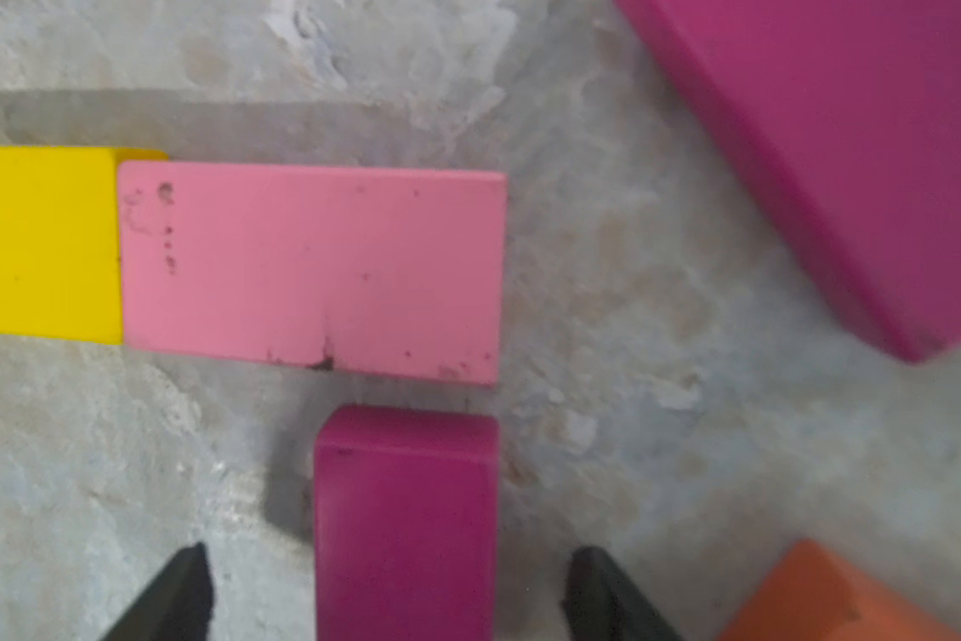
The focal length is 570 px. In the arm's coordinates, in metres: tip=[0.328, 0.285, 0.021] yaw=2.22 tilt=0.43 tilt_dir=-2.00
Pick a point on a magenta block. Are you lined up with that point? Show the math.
Magenta block: at (404, 465)
Going straight down, the gripper lands at: (403, 581)
Error right in the picture ≈ 0.001 m
Error up in the picture ≈ 0.022 m
Picture right, in the arm's axes = (cos(yaw), sin(yaw)) = (cos(2.22), sin(2.22)) = (-0.605, 0.797)
Picture up, in the arm's axes = (-sin(yaw), cos(yaw)) = (-0.797, -0.605)
Move = error right × picture right + error up × picture up = 0.001 × (-0.605, 0.797) + 0.022 × (-0.797, -0.605) = (-0.018, -0.013) m
Target = tip + move = (0.328, 0.285) + (-0.018, -0.013) = (0.310, 0.272) m
Length of the move = √((-0.018)² + (-0.013)²) = 0.022 m
Lined up (within 0.02 m)? 0.022 ≥ 0.02, so no
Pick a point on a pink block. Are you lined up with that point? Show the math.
Pink block: at (914, 150)
Going straight down, the gripper lands at: (403, 581)
Error right in the picture ≈ 0.065 m
Error up in the picture ≈ 0.066 m
Picture right, in the arm's axes = (cos(yaw), sin(yaw)) = (cos(2.22), sin(2.22)) = (-0.605, 0.797)
Picture up, in the arm's axes = (-sin(yaw), cos(yaw)) = (-0.797, -0.605)
Move = error right × picture right + error up × picture up = 0.065 × (-0.605, 0.797) + 0.066 × (-0.797, -0.605) = (-0.092, 0.012) m
Target = tip + move = (0.328, 0.285) + (-0.092, 0.012) = (0.236, 0.297) m
Length of the move = √((-0.092)² + 0.012²) = 0.093 m
Lined up (within 0.02 m)? 0.093 ≥ 0.02, so no
